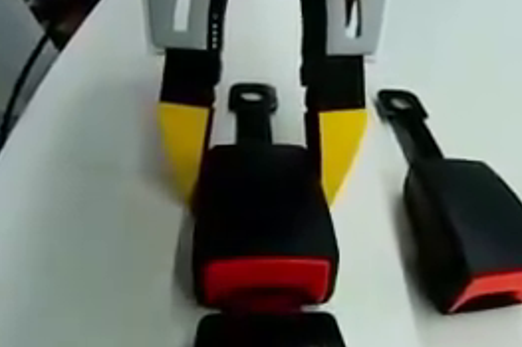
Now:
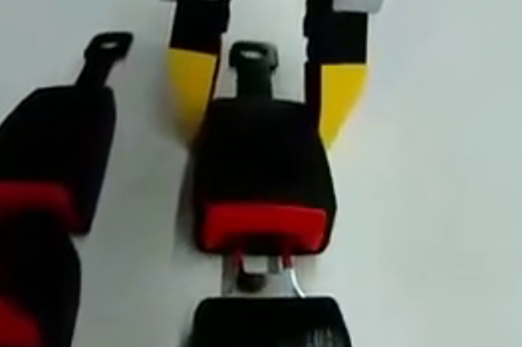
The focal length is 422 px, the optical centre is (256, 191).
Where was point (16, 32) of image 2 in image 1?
[126, 75]
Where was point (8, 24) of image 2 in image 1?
[110, 66]
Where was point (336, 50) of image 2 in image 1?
moved
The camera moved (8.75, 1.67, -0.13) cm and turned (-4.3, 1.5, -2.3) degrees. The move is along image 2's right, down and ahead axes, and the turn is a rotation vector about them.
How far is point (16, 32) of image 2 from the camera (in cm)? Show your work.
Same point in image 1: (126, 75)
Lens distortion: too large to triangulate
Depth by eye ≈ 26.3 cm
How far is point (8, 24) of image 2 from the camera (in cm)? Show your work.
Same point in image 1: (110, 66)
Lens distortion: too large to triangulate
Depth by eye ≈ 27.2 cm
